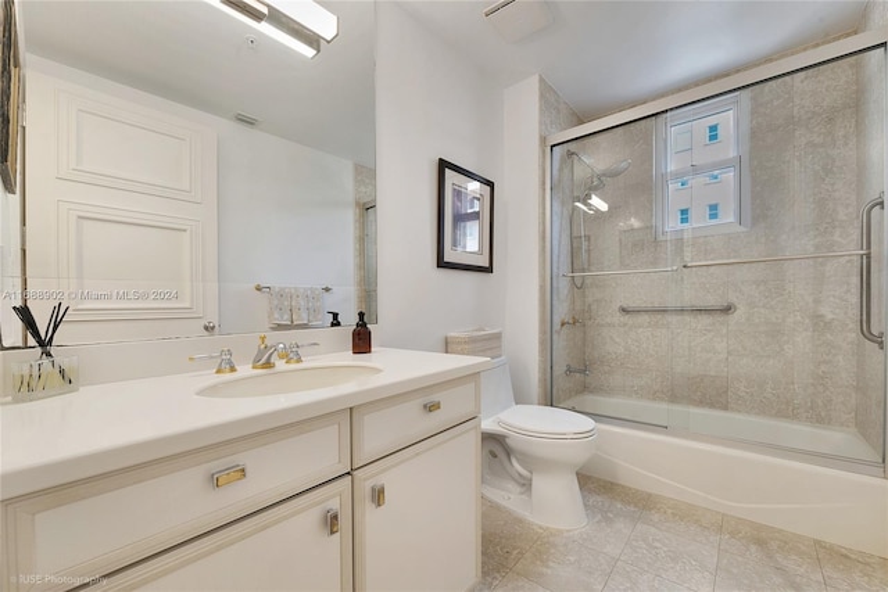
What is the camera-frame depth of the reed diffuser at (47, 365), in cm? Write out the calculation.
Edge pixels: (25, 304), (25, 401)
Real size across the line of sight ≈ 20.8 cm
Size in pixels = 401 - 304 = 97 px
Focal length ≈ 360 px
Depth = focal length × real size / size in pixels = 360 × 20.8 / 97 = 77.2 cm
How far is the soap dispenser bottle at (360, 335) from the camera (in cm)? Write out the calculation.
Edge pixels: (361, 310), (361, 354)
Real size across the line of sight ≈ 16.6 cm
Size in pixels = 354 - 310 = 44 px
Depth = focal length × real size / size in pixels = 360 × 16.6 / 44 = 135.8 cm
